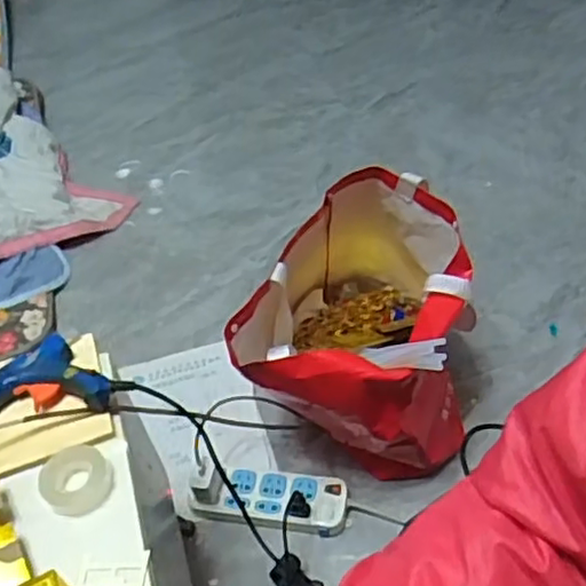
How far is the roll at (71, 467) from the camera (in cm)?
57.7
